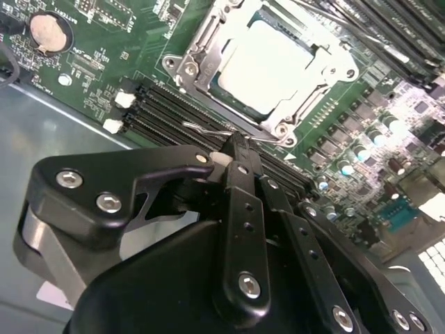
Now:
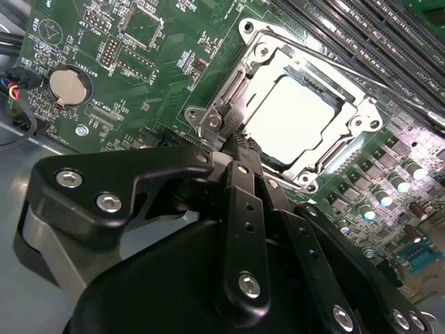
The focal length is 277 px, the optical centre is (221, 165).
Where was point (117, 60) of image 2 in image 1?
[95, 6]
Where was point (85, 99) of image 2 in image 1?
[65, 46]
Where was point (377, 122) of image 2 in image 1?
[353, 71]
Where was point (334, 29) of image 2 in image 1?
out of view
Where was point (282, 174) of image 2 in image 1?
[260, 125]
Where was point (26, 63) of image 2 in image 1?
[8, 9]
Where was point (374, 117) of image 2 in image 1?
[350, 66]
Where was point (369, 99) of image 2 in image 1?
[344, 46]
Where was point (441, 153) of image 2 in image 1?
[418, 106]
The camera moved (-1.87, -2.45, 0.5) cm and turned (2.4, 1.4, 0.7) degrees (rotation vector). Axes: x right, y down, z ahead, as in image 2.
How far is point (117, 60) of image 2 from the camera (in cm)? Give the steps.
Same point in image 1: (95, 6)
Lens distortion: small
Without the rotation = (95, 6) rotated by (-2.4, -1.4, -0.7) degrees = (88, 21)
Disparity in y = 21 - 60 = -39 px
Pixels from centre = 21 - 165 = -144 px
Depth = (focal length * move down - pixels from centre * move ahead) / disparity = (277 * (-2.45) - (-144) * 0.5) / (-39) = (-678.65 - (-72)) / (-39) = -606.65 / (-39) = 15.6 cm
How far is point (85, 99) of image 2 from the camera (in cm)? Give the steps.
Same point in image 1: (65, 46)
Lens distortion: small
Without the rotation = (65, 46) rotated by (-2.4, -1.4, -0.7) degrees = (57, 60)
Disparity in y = 60 - 99 = -39 px
Pixels from centre = 60 - 165 = -105 px
Depth = (focal length * move down - pixels from centre * move ahead) / disparity = (277 * (-2.45) - (-105) * 0.5) / (-39) = (-678.65 - (-52.5)) / (-39) = -626.15 / (-39) = 16.1 cm
